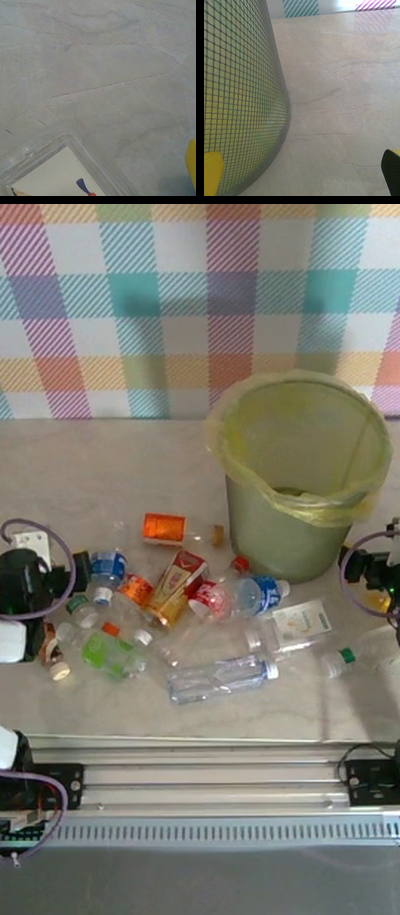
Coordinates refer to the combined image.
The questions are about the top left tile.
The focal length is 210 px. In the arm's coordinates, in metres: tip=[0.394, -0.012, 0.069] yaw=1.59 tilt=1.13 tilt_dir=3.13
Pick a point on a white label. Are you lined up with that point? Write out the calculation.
White label: pixel (43, 179)
Going straight down, the gripper lands at: (78, 151)
Offset right in the image ≈ -0.014 m
Offset up in the image ≈ -0.013 m
Image right, in the arm's axes = (cos(yaw), sin(yaw)) = (cos(1.59), sin(1.59)) = (-0.019, 1.000)
Image up, in the arm's axes = (-sin(yaw), cos(yaw)) = (-1.000, -0.019)
Move = offset right * image right + offset up * image up = -0.014 * (-0.019, 1.000) + (-0.013) * (-1.000, -0.019) = (0.013, -0.014) m
Goal = tip + move = (0.394, -0.012) + (0.013, -0.014) = (0.407, -0.026) m
Distance to move = sqrt(0.013^2 + (-0.014)^2) = 0.019 m
Lined up (within 0.02 m)? 0.019 < 0.02, so yes
